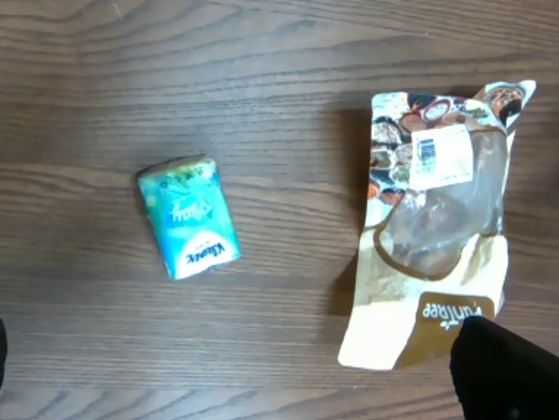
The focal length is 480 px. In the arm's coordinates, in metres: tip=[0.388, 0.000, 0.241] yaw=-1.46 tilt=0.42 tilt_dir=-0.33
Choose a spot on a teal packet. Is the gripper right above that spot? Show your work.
Teal packet: at (182, 190)
Where the gripper would land: (160, 195)
Offset right in the picture ≈ 0.013 m
Offset up in the picture ≈ 0.004 m
Picture right, in the arm's axes = (cos(yaw), sin(yaw)) = (cos(-1.46), sin(-1.46)) = (0.111, -0.994)
Picture up, in the arm's axes = (-sin(yaw), cos(yaw)) = (0.994, 0.111)
Move = offset right × picture right + offset up × picture up = 0.013 × (0.111, -0.994) + 0.004 × (0.994, 0.111) = (0.005, -0.012) m
Target = tip + move = (0.388, 0.000) + (0.005, -0.012) = (0.393, -0.012) m
Length of the move = √(0.005² + (-0.012)²) = 0.013 m
Lined up (within 0.02 m)? 0.013 < 0.02, so yes
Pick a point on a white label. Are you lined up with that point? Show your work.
White label: at (442, 160)
Where the gripper would land: (160, 195)
Offset right in the picture ≈ 0.183 m
Offset up in the picture ≈ 0.024 m
Picture right, in the arm's axes = (cos(yaw), sin(yaw)) = (cos(-1.46), sin(-1.46)) = (0.111, -0.994)
Picture up, in the arm's axes = (-sin(yaw), cos(yaw)) = (0.994, 0.111)
Move = offset right × picture right + offset up × picture up = 0.183 × (0.111, -0.994) + 0.024 × (0.994, 0.111) = (0.044, -0.179) m
Target = tip + move = (0.388, 0.000) + (0.044, -0.179) = (0.432, -0.179) m
Length of the move = √(0.044² + (-0.179)²) = 0.184 m
Lined up (within 0.02 m)? 0.184 ≥ 0.02, so no
